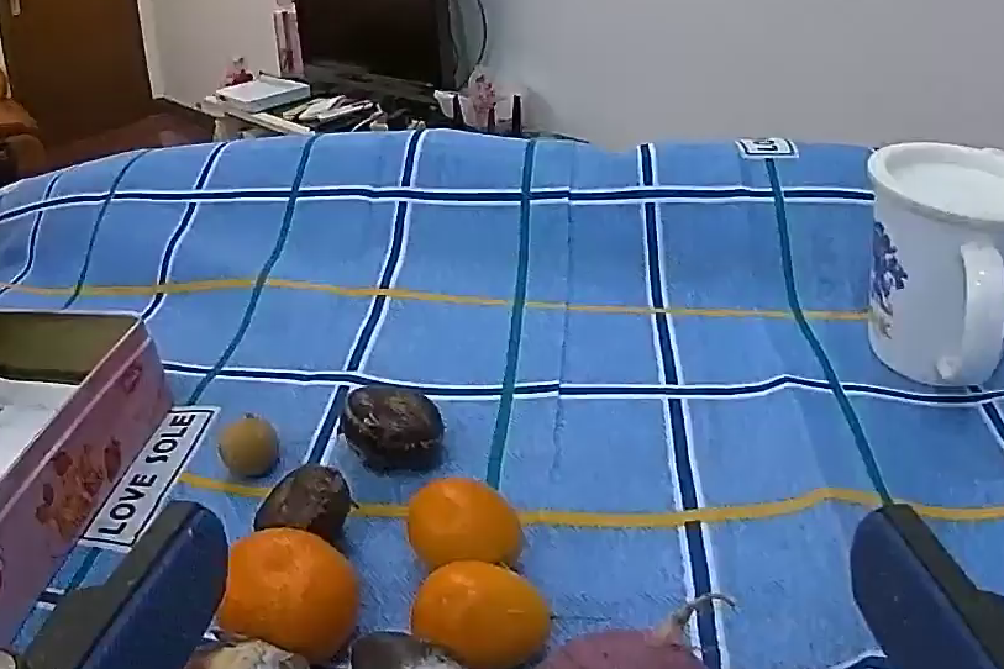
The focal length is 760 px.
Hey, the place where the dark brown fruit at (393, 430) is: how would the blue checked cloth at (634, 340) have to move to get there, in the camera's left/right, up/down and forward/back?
4.1 inches left, 1.2 inches down, 3.6 inches back.
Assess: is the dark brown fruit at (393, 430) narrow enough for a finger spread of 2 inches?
Yes.
